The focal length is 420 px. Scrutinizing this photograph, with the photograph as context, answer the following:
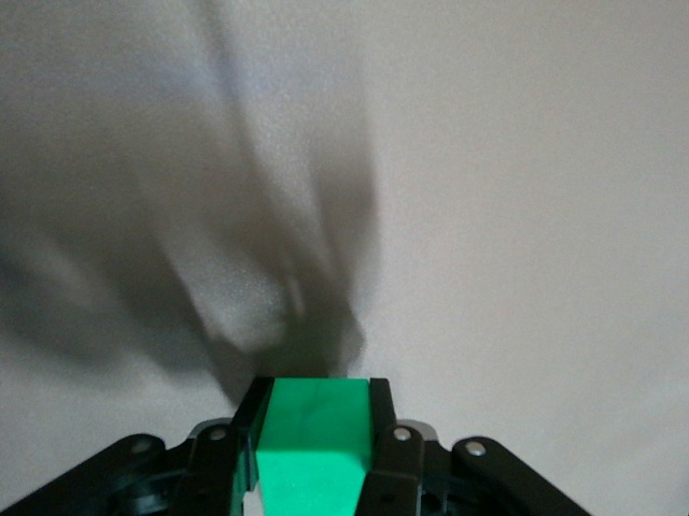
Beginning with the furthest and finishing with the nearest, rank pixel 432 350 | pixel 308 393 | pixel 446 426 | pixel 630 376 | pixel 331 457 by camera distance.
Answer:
pixel 630 376 > pixel 446 426 > pixel 432 350 > pixel 308 393 > pixel 331 457

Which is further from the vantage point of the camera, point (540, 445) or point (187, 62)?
point (540, 445)

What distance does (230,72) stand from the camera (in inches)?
4.20

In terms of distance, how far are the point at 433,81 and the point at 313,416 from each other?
11.1 cm

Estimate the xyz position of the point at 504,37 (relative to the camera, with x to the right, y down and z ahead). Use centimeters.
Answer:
(4.7, -6.7, 12.4)

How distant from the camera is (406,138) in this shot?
131 mm

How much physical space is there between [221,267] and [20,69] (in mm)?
69

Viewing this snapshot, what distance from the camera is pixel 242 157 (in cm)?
11.8

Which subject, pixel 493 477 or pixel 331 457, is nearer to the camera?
pixel 493 477

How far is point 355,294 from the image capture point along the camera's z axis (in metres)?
0.156

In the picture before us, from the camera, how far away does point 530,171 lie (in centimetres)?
15.2

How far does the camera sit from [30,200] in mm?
108

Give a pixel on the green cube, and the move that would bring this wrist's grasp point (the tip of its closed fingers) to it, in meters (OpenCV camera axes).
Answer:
(312, 441), offset (0.000, -0.009, -0.040)

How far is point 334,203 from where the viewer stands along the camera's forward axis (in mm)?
135

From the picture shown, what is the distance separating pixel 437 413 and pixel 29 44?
8.13 inches

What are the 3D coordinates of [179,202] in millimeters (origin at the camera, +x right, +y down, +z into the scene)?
(-48, -17, 119)

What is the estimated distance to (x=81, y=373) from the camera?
138 mm

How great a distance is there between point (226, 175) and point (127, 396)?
90 millimetres
